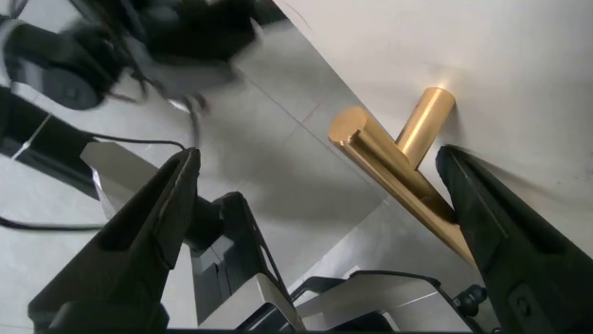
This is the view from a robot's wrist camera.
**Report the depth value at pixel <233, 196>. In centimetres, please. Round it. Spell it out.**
Eighty-four centimetres

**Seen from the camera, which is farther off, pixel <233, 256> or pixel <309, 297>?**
Pixel <309, 297>

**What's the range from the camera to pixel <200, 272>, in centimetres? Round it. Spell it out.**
Seventy-three centimetres

